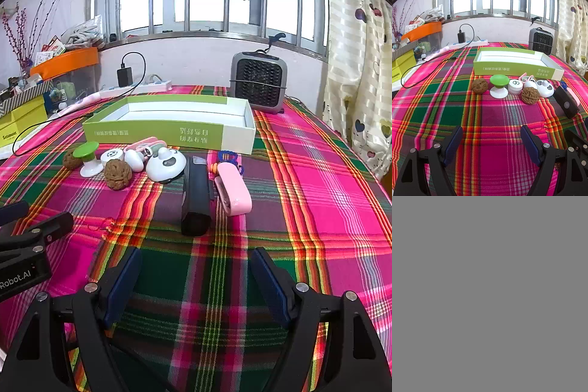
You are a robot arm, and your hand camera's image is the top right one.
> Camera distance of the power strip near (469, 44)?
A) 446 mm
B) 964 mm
A)
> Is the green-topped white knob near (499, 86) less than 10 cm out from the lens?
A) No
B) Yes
A)
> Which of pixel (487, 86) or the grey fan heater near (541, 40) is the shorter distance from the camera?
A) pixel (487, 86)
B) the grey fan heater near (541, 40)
A)
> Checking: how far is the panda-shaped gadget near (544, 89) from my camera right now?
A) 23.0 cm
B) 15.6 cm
B)
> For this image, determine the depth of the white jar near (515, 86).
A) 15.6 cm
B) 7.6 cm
A)
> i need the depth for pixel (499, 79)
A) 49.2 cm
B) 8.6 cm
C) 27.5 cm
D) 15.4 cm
D)
